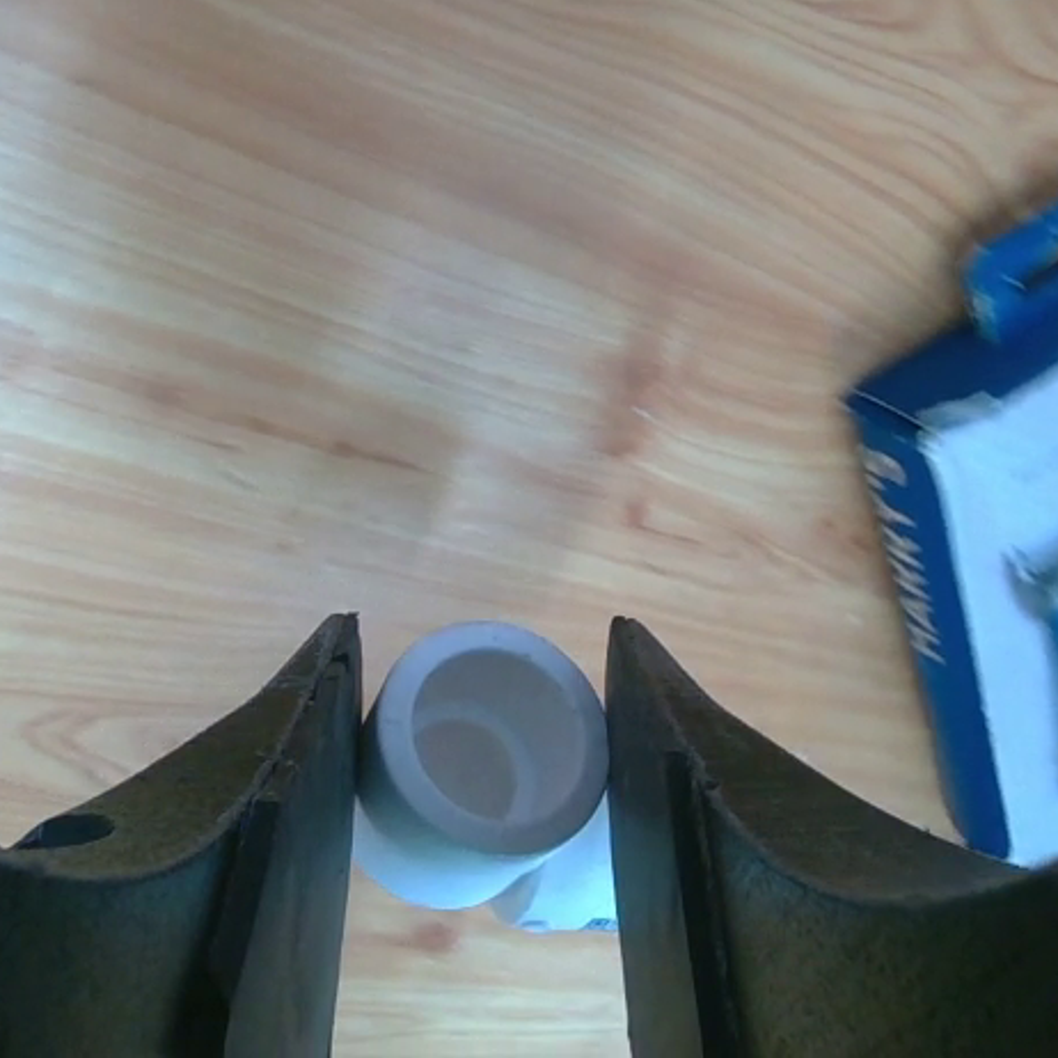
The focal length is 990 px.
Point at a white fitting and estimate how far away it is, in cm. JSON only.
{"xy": [482, 743], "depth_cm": 13.4}
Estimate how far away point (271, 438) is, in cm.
20.3
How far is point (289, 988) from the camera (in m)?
0.08
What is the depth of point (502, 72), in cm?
18.6
